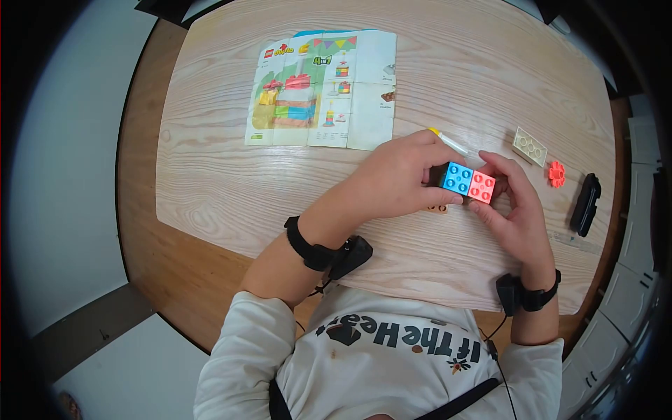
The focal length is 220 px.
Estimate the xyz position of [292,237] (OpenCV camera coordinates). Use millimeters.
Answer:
(-56, 18, 254)

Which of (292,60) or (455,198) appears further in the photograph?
(292,60)

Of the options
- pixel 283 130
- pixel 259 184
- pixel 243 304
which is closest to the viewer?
pixel 243 304

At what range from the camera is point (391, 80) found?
0.797 feet

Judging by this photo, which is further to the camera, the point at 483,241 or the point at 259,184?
the point at 259,184

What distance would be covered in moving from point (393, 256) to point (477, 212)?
133 mm

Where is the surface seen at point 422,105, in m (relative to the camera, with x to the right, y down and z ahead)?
(0.112, -0.157, 0.245)

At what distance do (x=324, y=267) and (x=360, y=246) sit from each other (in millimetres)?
52

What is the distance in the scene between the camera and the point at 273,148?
309 millimetres

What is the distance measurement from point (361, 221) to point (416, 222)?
10.2 cm

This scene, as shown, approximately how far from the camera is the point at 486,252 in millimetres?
266

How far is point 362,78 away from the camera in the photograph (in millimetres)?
250

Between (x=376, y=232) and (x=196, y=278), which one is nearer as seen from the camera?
(x=376, y=232)

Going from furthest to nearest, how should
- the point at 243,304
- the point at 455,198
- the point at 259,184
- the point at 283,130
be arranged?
the point at 259,184 > the point at 283,130 > the point at 243,304 > the point at 455,198

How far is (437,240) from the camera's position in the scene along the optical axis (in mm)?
281

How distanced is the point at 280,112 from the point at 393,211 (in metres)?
0.23

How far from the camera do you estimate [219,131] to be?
1.075ft

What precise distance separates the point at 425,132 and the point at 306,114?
168 millimetres

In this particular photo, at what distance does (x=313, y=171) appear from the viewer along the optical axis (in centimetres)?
30.5

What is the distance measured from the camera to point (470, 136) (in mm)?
238

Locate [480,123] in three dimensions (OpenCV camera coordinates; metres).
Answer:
(0.196, -0.136, 0.228)

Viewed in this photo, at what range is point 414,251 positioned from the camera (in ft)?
0.96

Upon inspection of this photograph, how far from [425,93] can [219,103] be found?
1.170 feet
